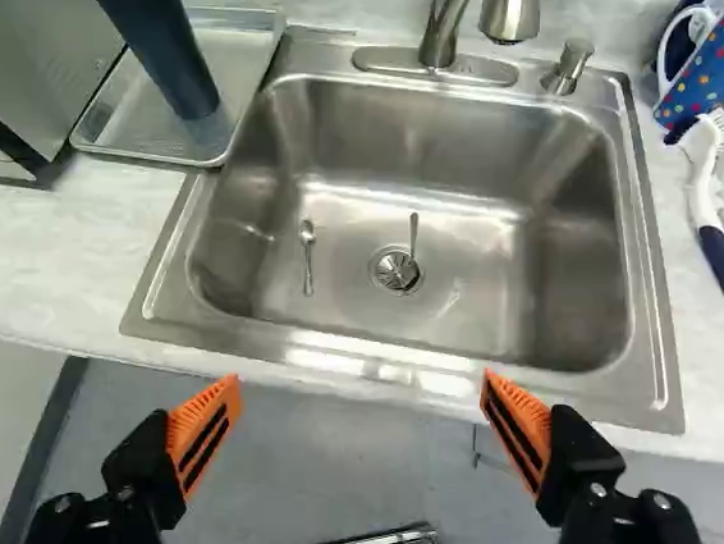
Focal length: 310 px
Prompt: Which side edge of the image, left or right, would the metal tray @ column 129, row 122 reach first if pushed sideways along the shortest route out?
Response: left

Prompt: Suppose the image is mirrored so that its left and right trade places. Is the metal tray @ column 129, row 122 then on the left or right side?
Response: right

